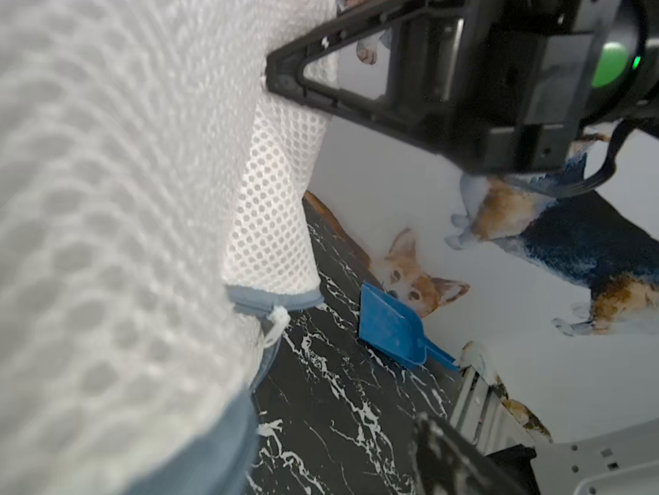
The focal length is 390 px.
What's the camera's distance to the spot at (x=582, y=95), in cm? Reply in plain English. Somewhere near 15.6 centimeters.
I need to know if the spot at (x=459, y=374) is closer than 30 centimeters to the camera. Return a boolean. False
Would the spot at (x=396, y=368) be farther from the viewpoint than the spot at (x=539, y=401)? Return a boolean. False
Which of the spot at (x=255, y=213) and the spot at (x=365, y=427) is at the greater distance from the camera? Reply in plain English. The spot at (x=365, y=427) is further.
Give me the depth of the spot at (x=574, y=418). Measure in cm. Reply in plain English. It's about 74.2 centimeters away.
